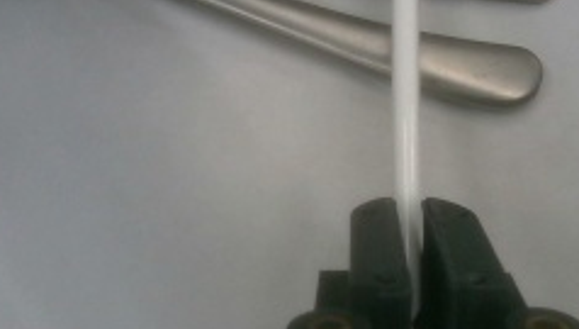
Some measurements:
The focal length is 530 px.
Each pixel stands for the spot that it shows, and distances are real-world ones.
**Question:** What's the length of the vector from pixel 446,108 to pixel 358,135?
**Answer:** ~0.025 meters

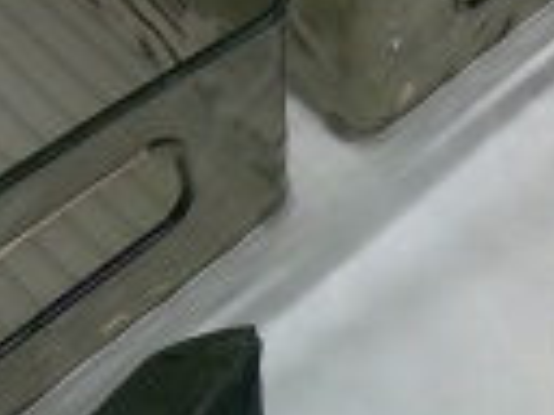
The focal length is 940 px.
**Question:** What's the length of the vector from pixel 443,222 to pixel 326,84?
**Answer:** ~0.049 meters

